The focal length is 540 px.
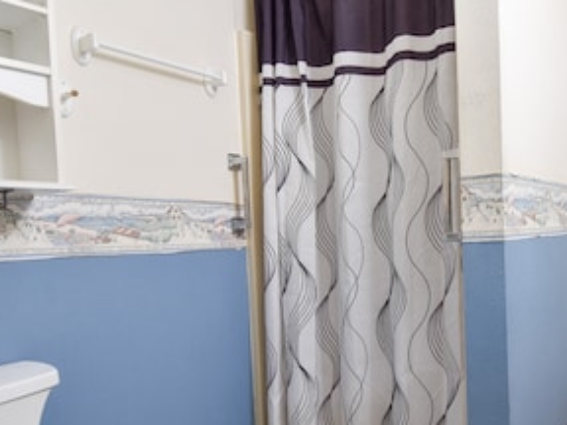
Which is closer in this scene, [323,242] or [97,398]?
[97,398]

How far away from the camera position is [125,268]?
1.65 metres

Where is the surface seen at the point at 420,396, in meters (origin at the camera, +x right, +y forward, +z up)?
(0.42, 1.59, -0.57)

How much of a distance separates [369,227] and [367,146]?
260 millimetres

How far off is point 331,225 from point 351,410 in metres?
0.62

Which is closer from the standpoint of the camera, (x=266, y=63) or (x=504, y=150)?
(x=504, y=150)

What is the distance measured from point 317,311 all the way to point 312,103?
0.71 meters

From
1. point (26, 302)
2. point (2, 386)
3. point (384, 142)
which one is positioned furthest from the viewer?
point (384, 142)

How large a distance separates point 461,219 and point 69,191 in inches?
40.6

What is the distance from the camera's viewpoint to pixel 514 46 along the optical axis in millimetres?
1385

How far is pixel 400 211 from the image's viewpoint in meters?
1.66

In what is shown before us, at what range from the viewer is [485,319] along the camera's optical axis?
133 cm

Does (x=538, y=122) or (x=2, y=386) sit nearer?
(x=2, y=386)

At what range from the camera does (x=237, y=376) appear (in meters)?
1.91

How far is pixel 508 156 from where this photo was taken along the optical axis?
4.41ft

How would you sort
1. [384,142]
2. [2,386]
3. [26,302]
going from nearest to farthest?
[2,386] → [26,302] → [384,142]

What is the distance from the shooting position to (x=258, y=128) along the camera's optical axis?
2020 millimetres

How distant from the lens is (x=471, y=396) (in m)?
1.36

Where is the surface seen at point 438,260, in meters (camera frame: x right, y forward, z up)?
(0.47, 1.58, -0.15)

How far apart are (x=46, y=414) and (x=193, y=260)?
586 millimetres

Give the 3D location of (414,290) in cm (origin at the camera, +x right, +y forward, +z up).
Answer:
(41, 162, -24)

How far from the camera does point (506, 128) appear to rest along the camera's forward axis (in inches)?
52.8

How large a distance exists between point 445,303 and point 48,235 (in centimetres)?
109
